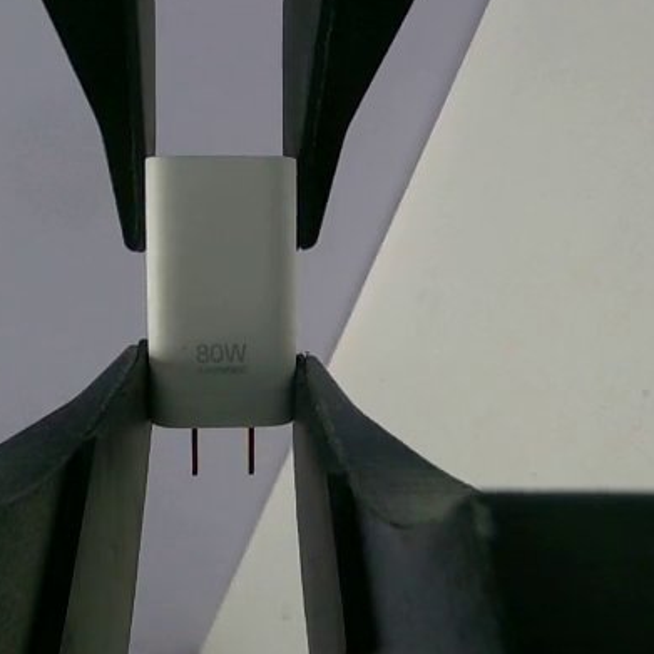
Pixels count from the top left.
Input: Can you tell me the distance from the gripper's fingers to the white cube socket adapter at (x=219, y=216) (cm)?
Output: The gap is 3.6 cm.
